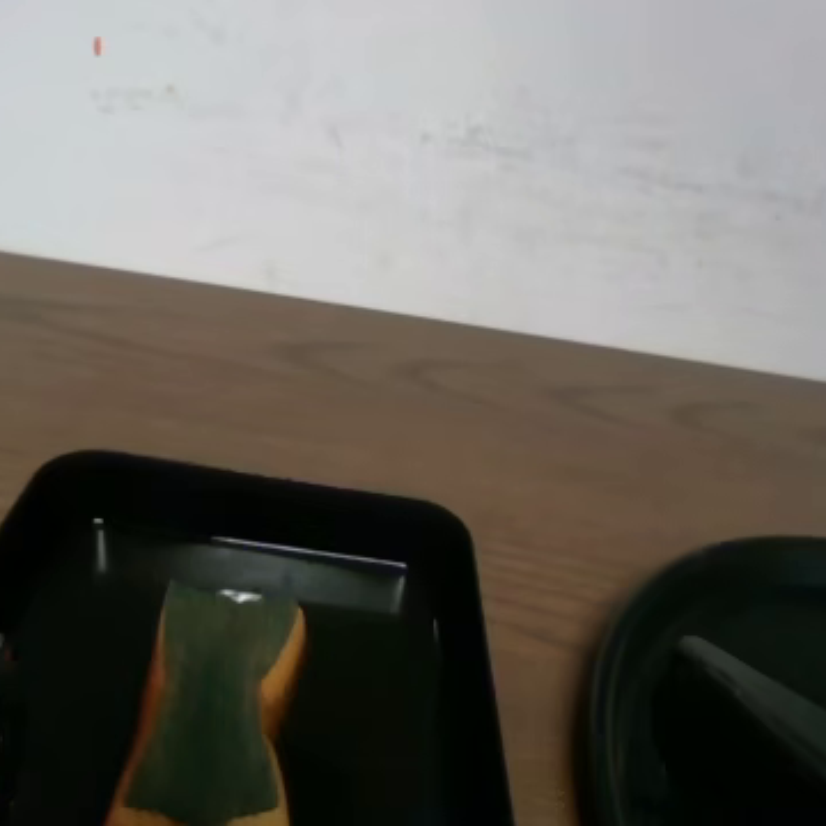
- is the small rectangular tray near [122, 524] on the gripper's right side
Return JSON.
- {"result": false}
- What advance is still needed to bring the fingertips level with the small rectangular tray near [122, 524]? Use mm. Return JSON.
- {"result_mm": 219}
